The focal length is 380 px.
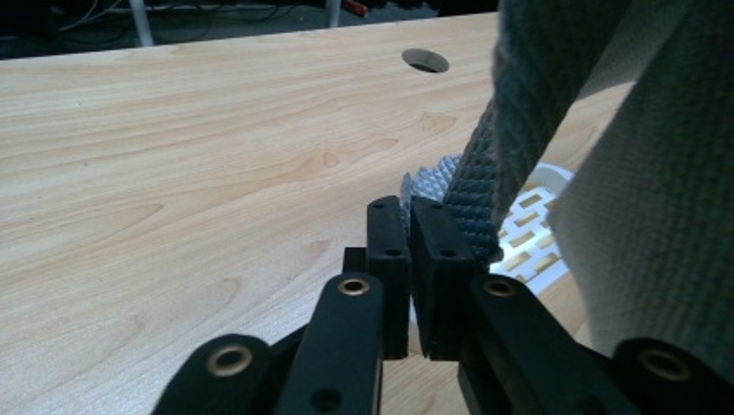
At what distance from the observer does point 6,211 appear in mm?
185

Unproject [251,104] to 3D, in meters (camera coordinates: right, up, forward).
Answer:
(-0.086, 0.077, 0.279)

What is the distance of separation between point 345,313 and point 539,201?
0.710 ft

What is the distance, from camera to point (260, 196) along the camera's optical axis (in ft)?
0.727

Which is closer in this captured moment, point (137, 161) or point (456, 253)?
point (456, 253)

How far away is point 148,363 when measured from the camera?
15.2 cm

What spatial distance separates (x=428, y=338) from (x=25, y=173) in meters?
0.237

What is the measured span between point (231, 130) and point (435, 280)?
221 mm

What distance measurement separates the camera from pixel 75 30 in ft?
4.627

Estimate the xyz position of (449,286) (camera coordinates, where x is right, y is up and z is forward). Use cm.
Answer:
(1.7, -1.6, 7.6)

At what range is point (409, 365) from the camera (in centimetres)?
17.1

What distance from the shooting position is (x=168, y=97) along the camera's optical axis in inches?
10.52

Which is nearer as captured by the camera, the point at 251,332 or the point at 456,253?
the point at 456,253

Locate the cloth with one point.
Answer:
(658, 173)

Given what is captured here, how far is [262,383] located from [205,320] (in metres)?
0.131

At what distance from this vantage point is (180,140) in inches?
9.47

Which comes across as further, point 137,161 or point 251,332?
point 137,161

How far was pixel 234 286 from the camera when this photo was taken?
181 mm
